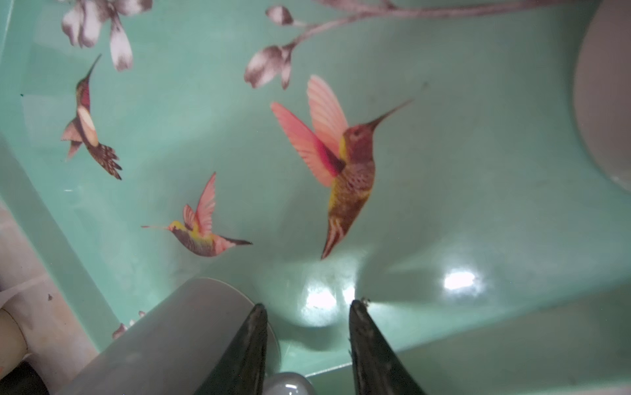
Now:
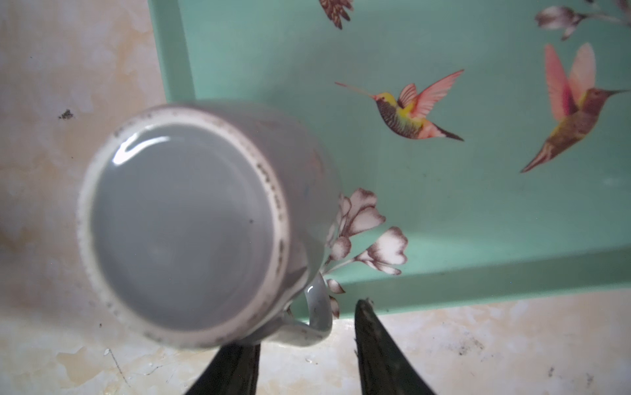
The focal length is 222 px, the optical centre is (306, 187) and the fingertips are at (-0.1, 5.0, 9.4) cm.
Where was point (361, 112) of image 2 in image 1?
[168, 245]
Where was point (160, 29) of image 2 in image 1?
[33, 241]
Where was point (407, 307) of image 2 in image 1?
out of view
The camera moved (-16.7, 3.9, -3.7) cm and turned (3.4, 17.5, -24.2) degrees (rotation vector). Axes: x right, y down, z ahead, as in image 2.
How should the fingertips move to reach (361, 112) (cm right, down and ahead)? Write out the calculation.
In image 1: (168, 245)
Lens distortion: small
Corrected for the turn = (168, 245) rotated by (-3.4, -17.5, 24.2) degrees = (25, 180)
Shift in x = 25 - 361 = -336 px
Pixels from centre = 25 - 306 = -281 px
Depth = (focal length * move right - pixels from centre * move ahead) / shift = (222 * (-16.7) - (-281) * (-3.7)) / (-336) = (-3707.4 - 1039.7) / (-336) = -4747.1 / (-336) = 14.1 cm
Right of the camera ≈ 3.5 cm
Down from the camera ≈ -4.5 cm
Offset = (right, down, depth) - fingertips = (3.5, -4.5, 14.1) - (-0.1, 5.0, 9.4) = (3.6, -9.5, 4.7) cm
Would the fingertips close on that exact spot? no
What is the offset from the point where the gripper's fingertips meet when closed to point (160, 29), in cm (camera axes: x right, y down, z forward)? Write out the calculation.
In image 1: (33, 241)
Lens distortion: small
Corrected for the turn = (33, 241) rotated by (-3.4, -17.5, 24.2) degrees = (-255, 75)
Shift in x = -255 - 160 = -415 px
Pixels from centre = -255 - 306 = -561 px
Depth = (focal length * move right - pixels from centre * move ahead) / shift = (222 * (-16.7) - (-561) * (-3.7)) / (-415) = (-3707.4 - 2075.7) / (-415) = -5783.1 / (-415) = 13.9 cm
Right of the camera ≈ -9.2 cm
Down from the camera ≈ -9.3 cm
Offset = (right, down, depth) - fingertips = (-9.2, -9.3, 13.9) - (-0.1, 5.0, 9.4) = (-9.1, -14.3, 4.5) cm
Would the fingertips close on that exact spot? no
